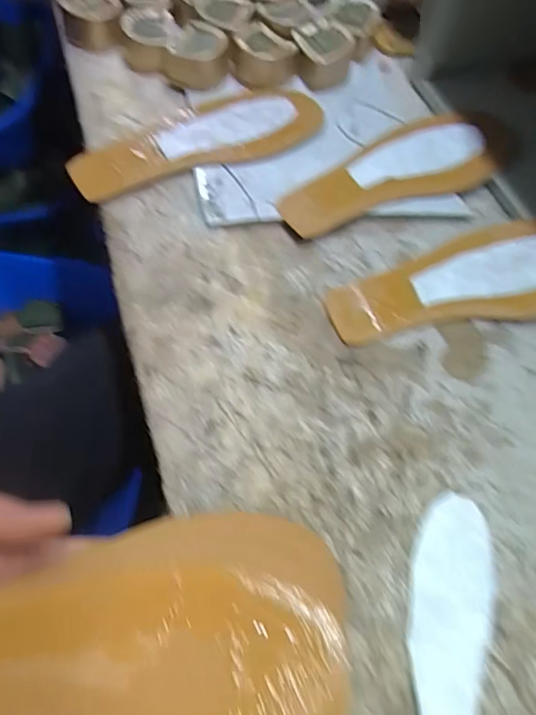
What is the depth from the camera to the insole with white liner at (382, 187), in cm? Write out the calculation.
Edges: (276, 208), (513, 135)
Actual size across the view ≈ 19.9 cm
Size in pixels = √((513 - 276)² + (208 - 135)²) = 248 px
Focal length ≈ 450 px
Distance = focal length × actual size / size in pixels = 450 × 19.9 / 248 = 36.1 cm
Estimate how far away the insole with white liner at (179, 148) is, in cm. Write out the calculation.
Edges: (69, 177), (322, 109)
Actual size across the view ≈ 21.6 cm
Size in pixels = √((322 - 69)² + (177 - 109)²) = 262 px
Distance = focal length × actual size / size in pixels = 450 × 21.6 / 262 = 37.1 cm
